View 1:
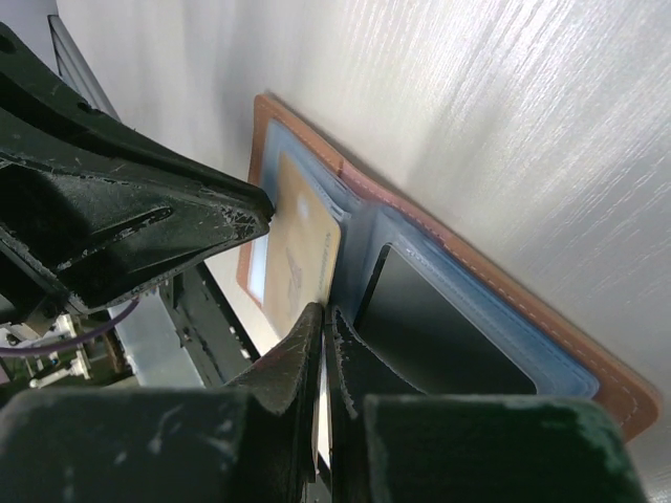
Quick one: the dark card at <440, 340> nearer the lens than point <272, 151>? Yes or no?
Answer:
yes
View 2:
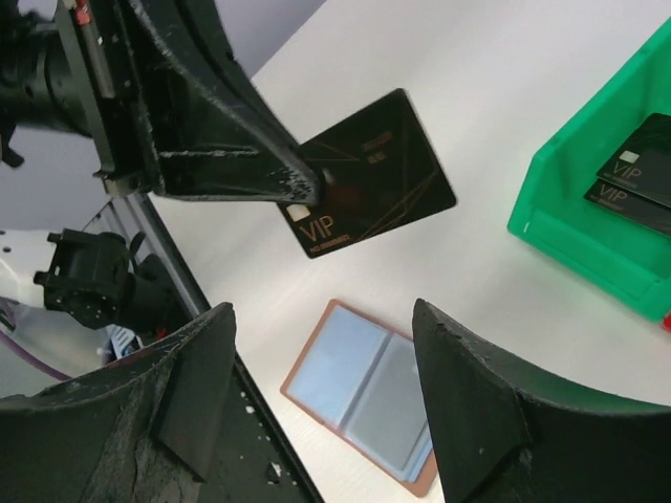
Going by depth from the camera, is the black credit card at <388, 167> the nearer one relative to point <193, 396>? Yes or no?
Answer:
no
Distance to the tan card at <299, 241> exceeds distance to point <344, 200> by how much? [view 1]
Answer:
Relative to the camera, the tan card at <299, 241> is deeper than point <344, 200> by 25 mm.
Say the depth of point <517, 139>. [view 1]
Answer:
The photo places point <517, 139> at a depth of 90 mm.
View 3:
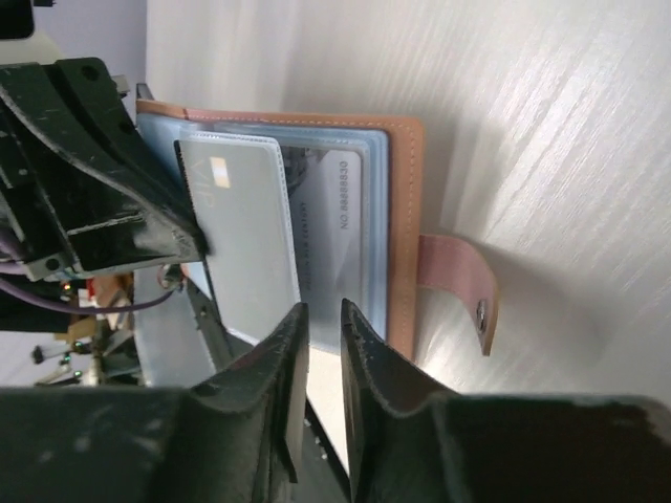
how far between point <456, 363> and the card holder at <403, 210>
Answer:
The real-world distance between point <456, 363> and the card holder at <403, 210> is approximately 60 mm.
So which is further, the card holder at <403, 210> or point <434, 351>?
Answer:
Between the card holder at <403, 210> and point <434, 351>, the object deeper in the scene is point <434, 351>.
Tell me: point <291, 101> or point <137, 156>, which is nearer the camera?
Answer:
Between point <291, 101> and point <137, 156>, the one closer to the camera is point <137, 156>.
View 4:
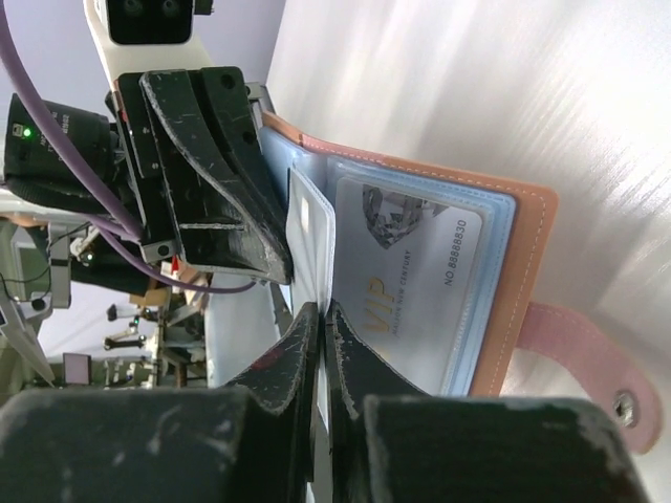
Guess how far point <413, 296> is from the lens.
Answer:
Relative to the camera, point <413, 296> sits at a depth of 147 mm.
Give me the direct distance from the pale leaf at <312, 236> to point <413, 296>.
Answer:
The Euclidean distance from the pale leaf at <312, 236> to point <413, 296> measures 42 mm.
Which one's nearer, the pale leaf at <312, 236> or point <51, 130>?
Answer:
Out of the pale leaf at <312, 236> and point <51, 130>, closest to the camera is the pale leaf at <312, 236>.
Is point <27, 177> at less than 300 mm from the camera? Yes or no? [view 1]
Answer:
yes
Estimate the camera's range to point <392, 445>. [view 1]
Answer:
The camera is separated from point <392, 445> by 31 mm.
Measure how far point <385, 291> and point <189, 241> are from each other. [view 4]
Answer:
Point <385, 291> and point <189, 241> are 118 mm apart.
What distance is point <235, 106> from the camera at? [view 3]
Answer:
The camera is separated from point <235, 106> by 311 mm.
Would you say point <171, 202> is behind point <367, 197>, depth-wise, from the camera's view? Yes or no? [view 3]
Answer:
yes
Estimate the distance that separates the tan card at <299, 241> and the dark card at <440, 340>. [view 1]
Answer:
The estimated distance from the dark card at <440, 340> to the tan card at <299, 241> is 65 mm.
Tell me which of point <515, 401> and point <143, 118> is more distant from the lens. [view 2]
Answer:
Between point <515, 401> and point <143, 118>, the object deeper in the scene is point <143, 118>.
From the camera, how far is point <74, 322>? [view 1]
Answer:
From the lens, point <74, 322> is about 2654 mm away.
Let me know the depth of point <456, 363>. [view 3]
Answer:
Measured from the camera, point <456, 363> is 150 mm away.
